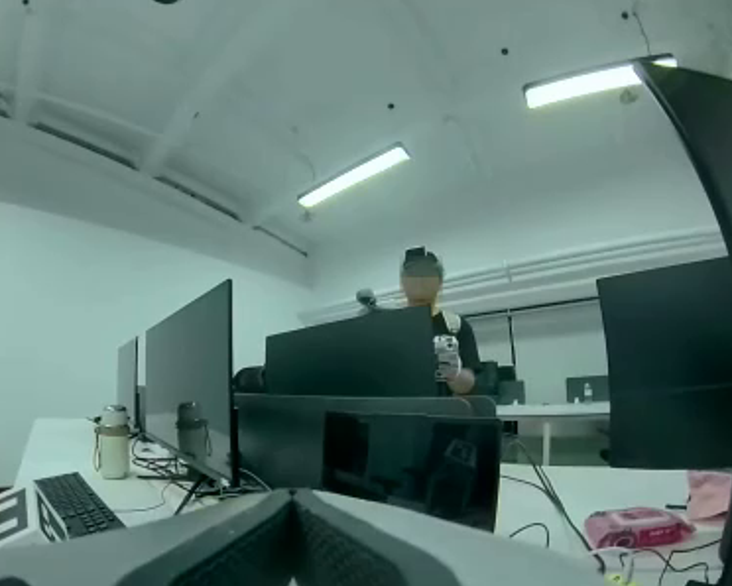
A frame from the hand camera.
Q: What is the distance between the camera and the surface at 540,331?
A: around 3.097m
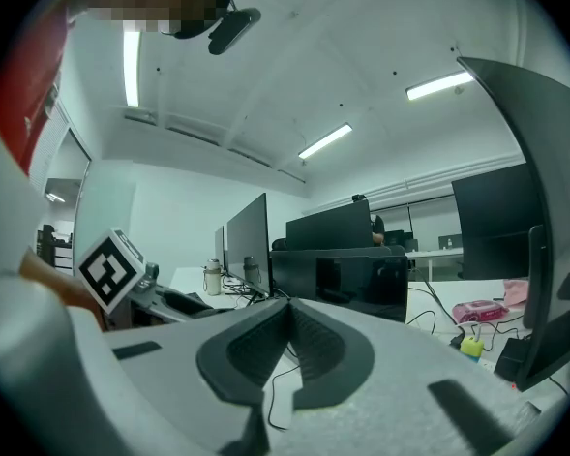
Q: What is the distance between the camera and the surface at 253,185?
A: around 3.585m
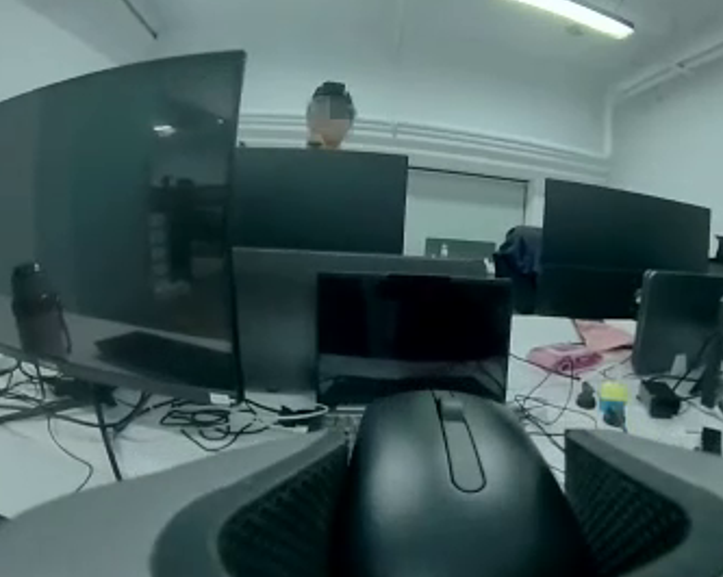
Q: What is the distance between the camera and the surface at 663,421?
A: around 0.352m
